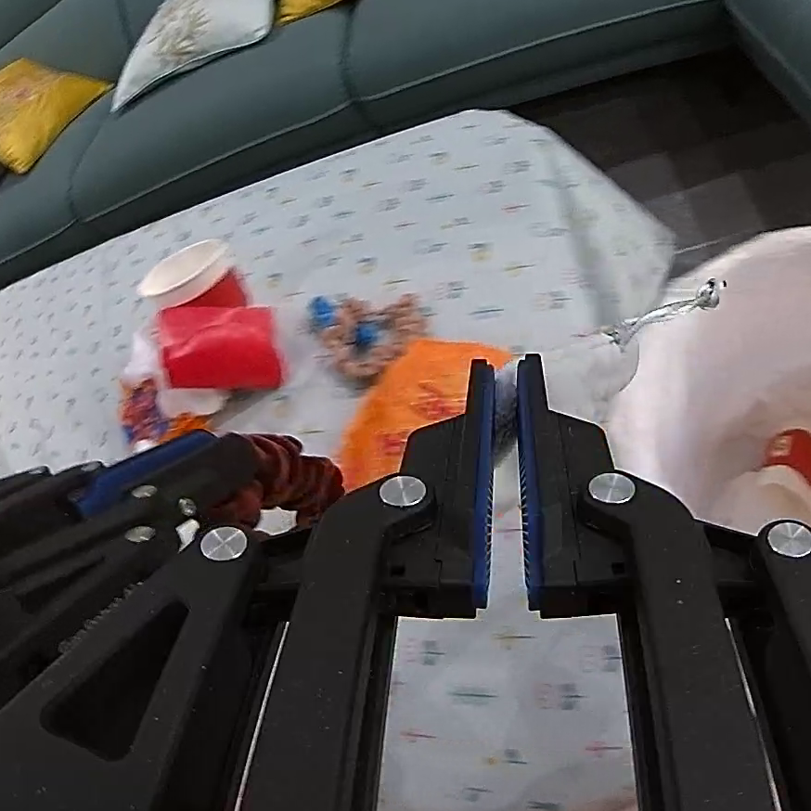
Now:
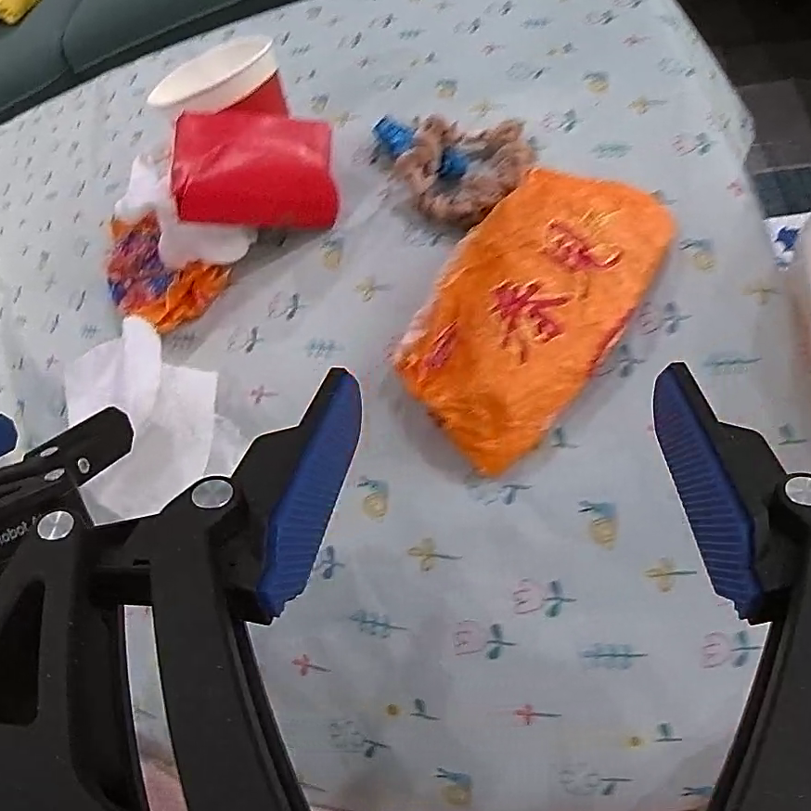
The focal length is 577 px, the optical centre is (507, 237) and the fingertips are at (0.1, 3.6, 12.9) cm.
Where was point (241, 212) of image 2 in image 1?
[213, 380]
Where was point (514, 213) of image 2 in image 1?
[397, 377]
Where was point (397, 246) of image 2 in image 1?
[327, 399]
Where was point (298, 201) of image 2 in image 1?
[252, 370]
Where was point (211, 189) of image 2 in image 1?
[189, 363]
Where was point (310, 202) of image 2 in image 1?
[261, 370]
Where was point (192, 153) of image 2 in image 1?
[174, 336]
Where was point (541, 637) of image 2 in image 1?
[421, 679]
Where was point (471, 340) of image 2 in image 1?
[362, 472]
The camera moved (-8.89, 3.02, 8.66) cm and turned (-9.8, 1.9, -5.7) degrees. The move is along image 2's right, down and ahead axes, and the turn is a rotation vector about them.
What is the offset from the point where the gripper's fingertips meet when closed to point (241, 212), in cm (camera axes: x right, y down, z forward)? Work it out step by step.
Match in image 1: (213, 380)
Lens distortion: too large to triangulate
Estimated depth ~ 28.1 cm
Right of the camera ~ -14.0 cm
Down from the camera ~ -1.3 cm
From the fingertips = (right, down, depth) - fingertips = (-14.0, -1.3, 28.1) - (0.1, 3.6, 12.9) = (-14.1, -4.9, 15.2) cm
Between the fingers? no
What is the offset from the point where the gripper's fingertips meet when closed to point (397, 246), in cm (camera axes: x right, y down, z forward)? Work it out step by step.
Match in image 1: (327, 399)
Lens distortion: too large to triangulate
Estimated depth ~ 30.5 cm
Right of the camera = (x - centre x) * depth / focal length = (397 - 507) * 30.5 / 577 = -5.8 cm
Down from the camera = (y - centre y) * depth / focal length = (246 - 237) * 30.5 / 577 = 0.5 cm
From the fingertips = (right, down, depth) - fingertips = (-5.8, 0.5, 30.5) - (0.1, 3.6, 12.9) = (-5.9, -3.1, 17.6) cm
Between the fingers? no
